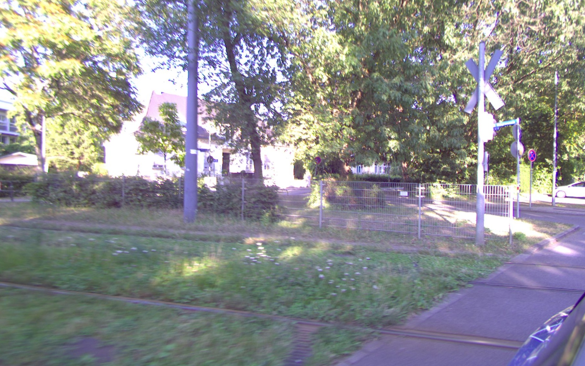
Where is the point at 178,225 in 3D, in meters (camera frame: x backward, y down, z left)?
(-8.87, 1.14, 3.16)

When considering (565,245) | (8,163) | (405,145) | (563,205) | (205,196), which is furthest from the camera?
(8,163)

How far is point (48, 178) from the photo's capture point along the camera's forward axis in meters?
13.5

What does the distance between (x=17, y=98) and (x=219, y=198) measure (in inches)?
397

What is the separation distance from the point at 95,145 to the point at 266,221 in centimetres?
4094

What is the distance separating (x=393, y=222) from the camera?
10.0 metres

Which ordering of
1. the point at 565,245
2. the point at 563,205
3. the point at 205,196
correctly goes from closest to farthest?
the point at 565,245 → the point at 205,196 → the point at 563,205

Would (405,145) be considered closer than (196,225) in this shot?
No

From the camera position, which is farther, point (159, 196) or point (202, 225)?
point (159, 196)

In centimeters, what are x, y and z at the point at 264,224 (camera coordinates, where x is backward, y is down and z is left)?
(-880, 108, 78)

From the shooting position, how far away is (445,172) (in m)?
23.1

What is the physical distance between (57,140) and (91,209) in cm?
3298

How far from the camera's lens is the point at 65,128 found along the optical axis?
124 feet

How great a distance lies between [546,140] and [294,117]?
27.1 metres

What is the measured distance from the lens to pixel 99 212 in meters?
10.3

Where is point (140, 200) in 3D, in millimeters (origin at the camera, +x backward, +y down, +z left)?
(-11739, 601, 5601)

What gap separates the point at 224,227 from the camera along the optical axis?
854 cm

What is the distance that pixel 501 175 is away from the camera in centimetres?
2631

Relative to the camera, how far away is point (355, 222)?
960cm

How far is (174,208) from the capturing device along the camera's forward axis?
1110cm

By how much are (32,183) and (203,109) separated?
30.5 feet

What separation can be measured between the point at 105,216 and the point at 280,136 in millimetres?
6005

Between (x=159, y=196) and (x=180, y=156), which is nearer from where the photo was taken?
(x=159, y=196)
